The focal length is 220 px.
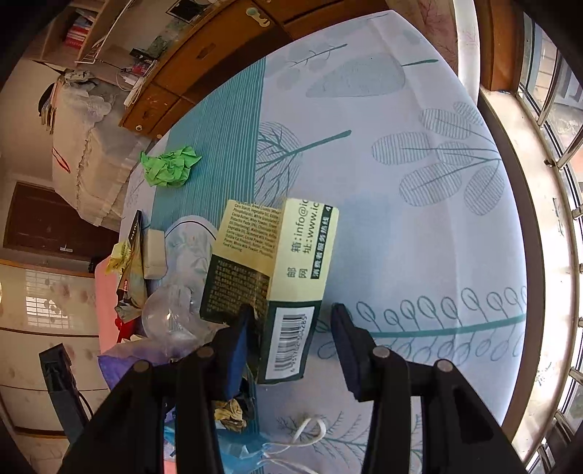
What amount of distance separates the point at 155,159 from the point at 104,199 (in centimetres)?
156.3

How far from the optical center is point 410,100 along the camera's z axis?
0.363 ft

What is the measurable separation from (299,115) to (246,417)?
24.9cm

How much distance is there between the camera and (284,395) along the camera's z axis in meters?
0.14

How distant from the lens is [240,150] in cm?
19.5

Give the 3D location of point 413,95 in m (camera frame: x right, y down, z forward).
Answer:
(0.084, -0.108, 0.109)

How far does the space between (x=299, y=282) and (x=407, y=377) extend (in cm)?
6.0

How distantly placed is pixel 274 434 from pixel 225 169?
0.25 m

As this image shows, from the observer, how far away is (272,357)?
10.0 centimetres

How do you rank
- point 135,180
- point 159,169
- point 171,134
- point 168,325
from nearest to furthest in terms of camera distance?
point 168,325, point 159,169, point 171,134, point 135,180

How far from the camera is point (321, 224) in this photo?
0.10 m

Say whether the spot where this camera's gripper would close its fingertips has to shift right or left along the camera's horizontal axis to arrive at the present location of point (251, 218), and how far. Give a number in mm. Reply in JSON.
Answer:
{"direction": "left", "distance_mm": 27}

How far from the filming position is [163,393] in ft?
0.20

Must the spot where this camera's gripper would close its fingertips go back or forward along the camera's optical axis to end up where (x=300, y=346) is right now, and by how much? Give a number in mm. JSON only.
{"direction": "back", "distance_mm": 24}

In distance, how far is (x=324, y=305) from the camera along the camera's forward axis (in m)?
0.13

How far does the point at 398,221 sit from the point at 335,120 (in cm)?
8.9

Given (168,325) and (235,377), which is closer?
(235,377)

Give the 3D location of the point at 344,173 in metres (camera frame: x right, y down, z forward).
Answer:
(0.033, -0.050, 0.135)

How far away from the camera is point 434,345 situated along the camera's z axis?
0.09 m

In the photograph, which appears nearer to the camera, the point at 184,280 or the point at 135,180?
the point at 184,280

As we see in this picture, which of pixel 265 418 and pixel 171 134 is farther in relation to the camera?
pixel 171 134

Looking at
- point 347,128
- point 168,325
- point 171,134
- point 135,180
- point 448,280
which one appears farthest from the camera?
point 135,180

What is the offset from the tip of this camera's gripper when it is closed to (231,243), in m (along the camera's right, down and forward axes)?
(-0.041, -0.041, 0.013)

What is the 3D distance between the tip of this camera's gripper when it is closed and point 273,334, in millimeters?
34

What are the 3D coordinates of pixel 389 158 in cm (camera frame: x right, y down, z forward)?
(5.9, -5.7, 11.8)

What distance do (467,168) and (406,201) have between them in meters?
0.04

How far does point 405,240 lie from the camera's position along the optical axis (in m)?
0.11
